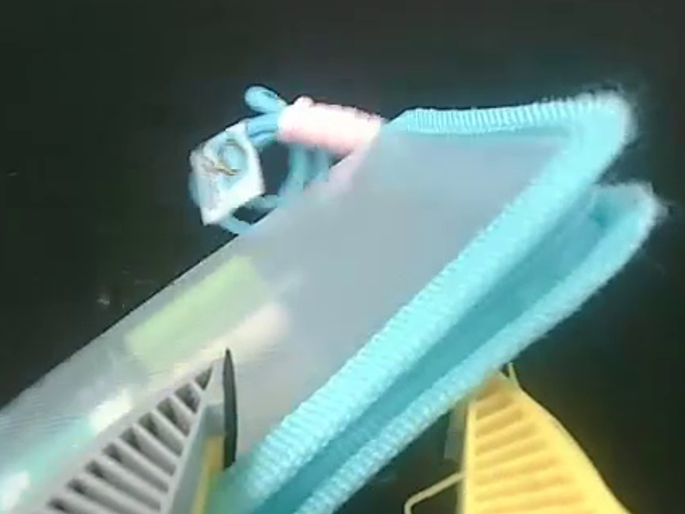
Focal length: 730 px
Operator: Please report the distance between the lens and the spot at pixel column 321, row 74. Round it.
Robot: 36 centimetres
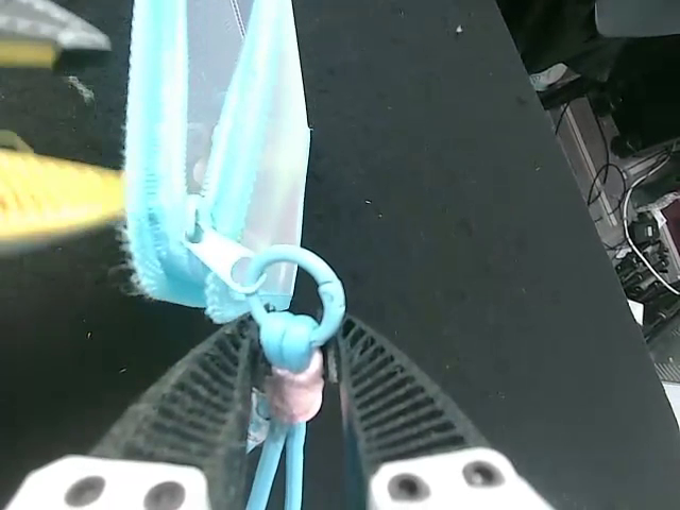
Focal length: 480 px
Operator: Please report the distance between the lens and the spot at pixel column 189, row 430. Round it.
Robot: 9 centimetres
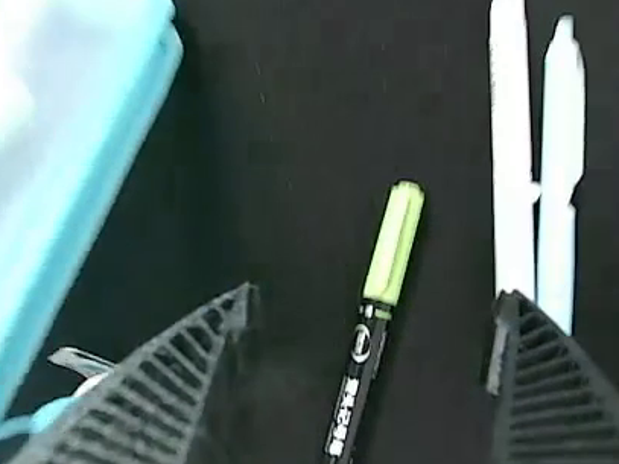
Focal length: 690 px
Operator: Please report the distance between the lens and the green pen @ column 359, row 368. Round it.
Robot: 23 centimetres
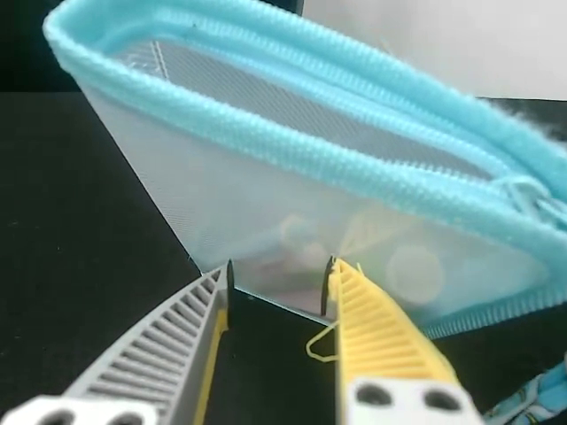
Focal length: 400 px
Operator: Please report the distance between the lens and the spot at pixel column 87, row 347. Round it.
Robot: 25 centimetres
